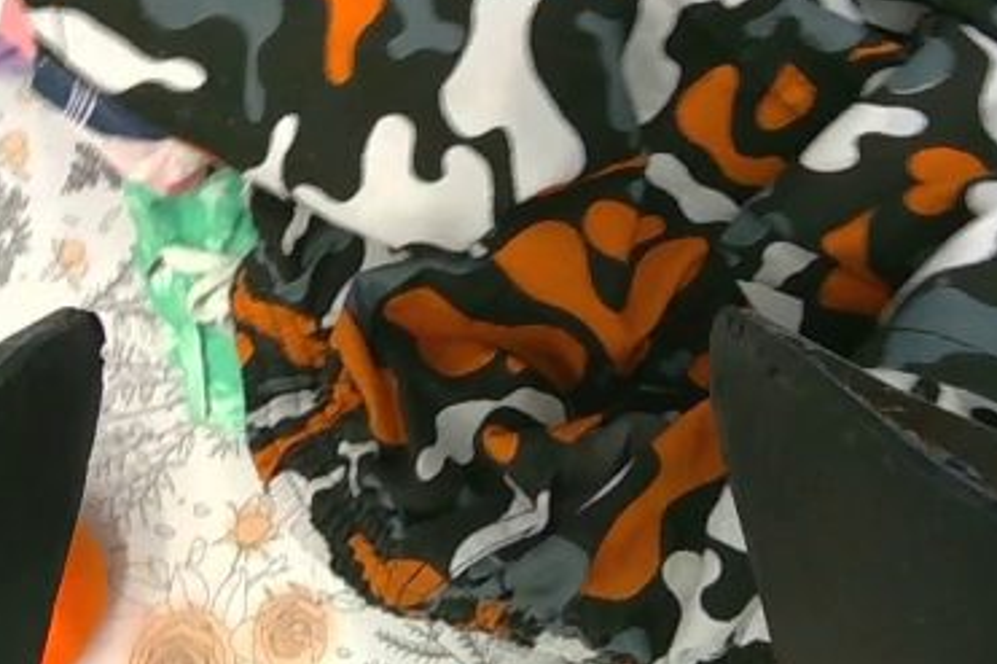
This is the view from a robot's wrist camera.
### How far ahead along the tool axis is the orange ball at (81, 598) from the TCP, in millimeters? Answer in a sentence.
To be level with the orange ball at (81, 598), the gripper must still advance 47 mm.

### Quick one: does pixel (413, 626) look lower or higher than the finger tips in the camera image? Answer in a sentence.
In the camera image, pixel (413, 626) appears lower than the finger tips.

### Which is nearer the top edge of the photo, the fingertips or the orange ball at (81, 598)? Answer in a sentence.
The fingertips are nearer the top of the photo than the orange ball at (81, 598).

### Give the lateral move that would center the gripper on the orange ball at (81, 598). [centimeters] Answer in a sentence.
Laterally, the orange ball at (81, 598) lies away from the gripper tips by 11.2 cm to the left.

